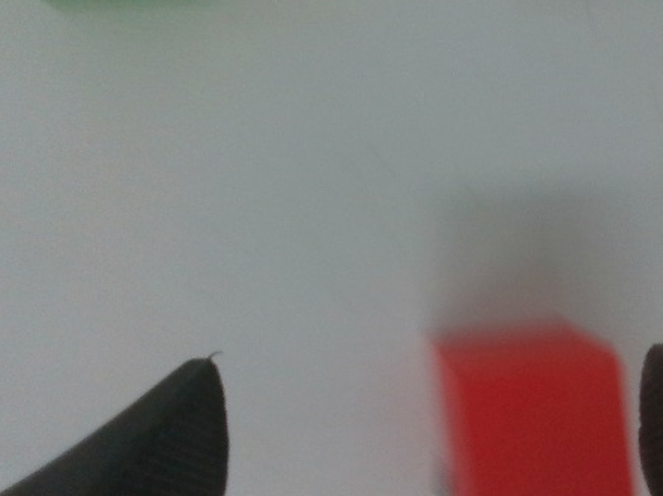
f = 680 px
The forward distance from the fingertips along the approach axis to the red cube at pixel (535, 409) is 6.2 cm.
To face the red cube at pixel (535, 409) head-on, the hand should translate 3.0 cm right and 5.1 cm down.
